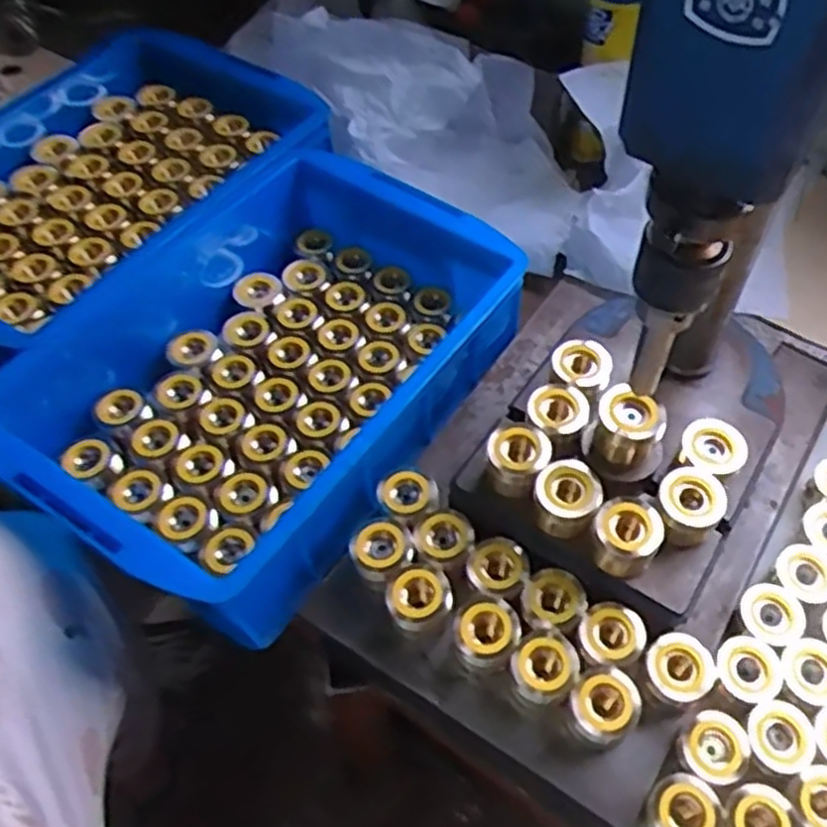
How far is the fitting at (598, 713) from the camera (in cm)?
46.7
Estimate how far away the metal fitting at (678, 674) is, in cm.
47.3
